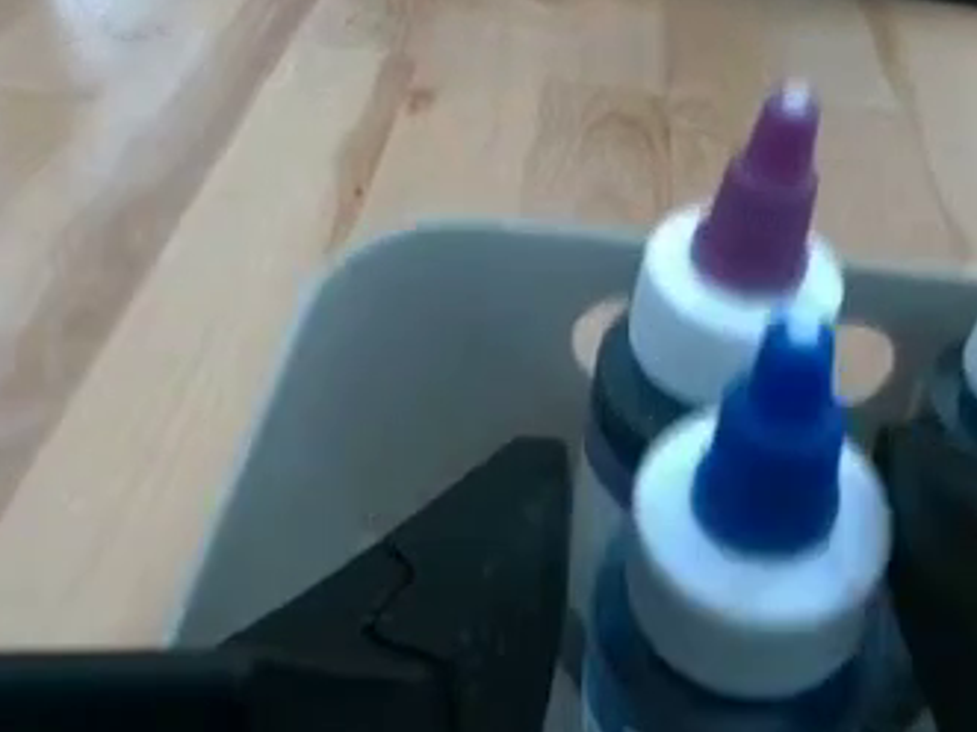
[request] Find the depth of the blue-tipped bottle at pixel (x=760, y=532). Use centimetres. A rough figure will do.
[reply] About 9 centimetres
